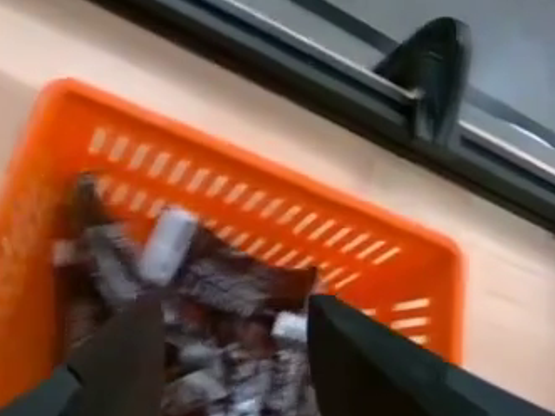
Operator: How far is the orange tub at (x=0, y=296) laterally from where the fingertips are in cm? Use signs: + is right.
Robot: -6.9
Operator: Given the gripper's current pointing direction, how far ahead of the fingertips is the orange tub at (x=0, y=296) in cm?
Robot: 4.7
